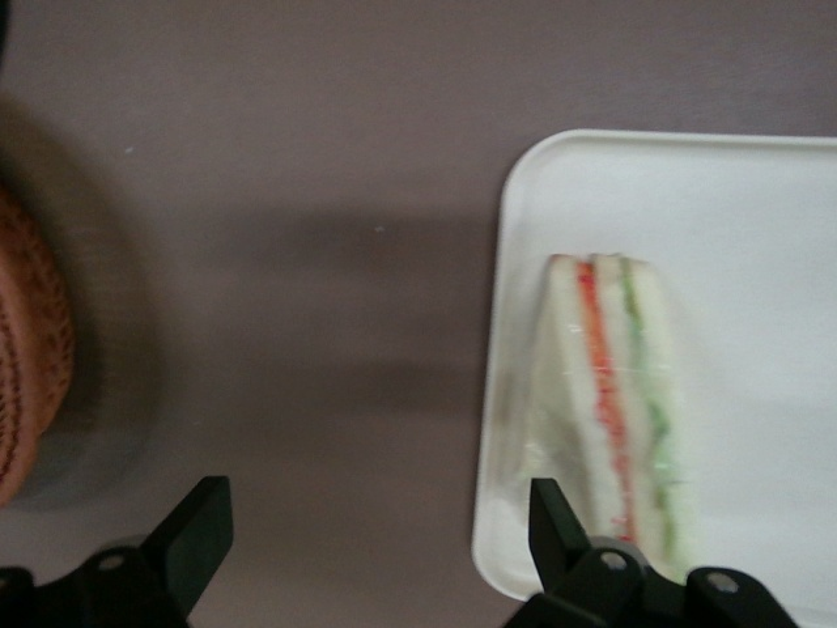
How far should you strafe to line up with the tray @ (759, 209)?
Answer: To line the gripper up with the tray @ (759, 209), it needs to move 6.7 in to the right.
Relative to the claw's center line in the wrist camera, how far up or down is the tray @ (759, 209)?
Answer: The vertical component of the tray @ (759, 209)'s offset from the gripper axis, in the wrist image, is 3.6 in up.
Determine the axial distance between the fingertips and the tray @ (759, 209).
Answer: Depth-wise, along the approach, the tray @ (759, 209) lies in front of the fingers by 3.4 in.
